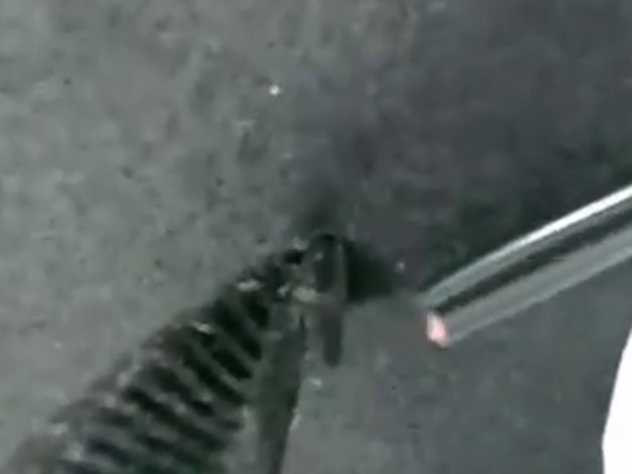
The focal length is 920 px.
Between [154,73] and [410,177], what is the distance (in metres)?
0.030

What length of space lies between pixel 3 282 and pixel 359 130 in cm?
5.3

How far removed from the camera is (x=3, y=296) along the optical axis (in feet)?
0.407

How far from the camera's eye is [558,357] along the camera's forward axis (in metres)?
0.114

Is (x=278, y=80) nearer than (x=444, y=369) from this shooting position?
Yes

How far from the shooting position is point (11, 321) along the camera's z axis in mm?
126

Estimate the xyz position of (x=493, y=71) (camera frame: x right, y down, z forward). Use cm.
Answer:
(1.8, -1.7, 9.2)

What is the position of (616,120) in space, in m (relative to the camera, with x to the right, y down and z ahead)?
(0.031, -0.012, 0.092)

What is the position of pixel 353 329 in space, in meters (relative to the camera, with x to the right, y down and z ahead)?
(0.005, 0.012, 0.117)

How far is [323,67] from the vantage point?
9.5 cm

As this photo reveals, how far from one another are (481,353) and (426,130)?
33 millimetres

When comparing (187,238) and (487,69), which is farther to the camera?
(187,238)

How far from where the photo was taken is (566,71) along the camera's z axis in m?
0.090

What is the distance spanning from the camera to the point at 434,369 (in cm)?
11.9

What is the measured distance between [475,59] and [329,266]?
0.030m

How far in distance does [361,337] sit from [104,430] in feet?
0.115

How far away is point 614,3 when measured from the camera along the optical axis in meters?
0.085

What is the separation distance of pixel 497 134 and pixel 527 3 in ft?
0.050

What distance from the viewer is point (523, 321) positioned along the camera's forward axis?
11.1 cm

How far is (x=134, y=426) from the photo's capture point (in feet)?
0.317
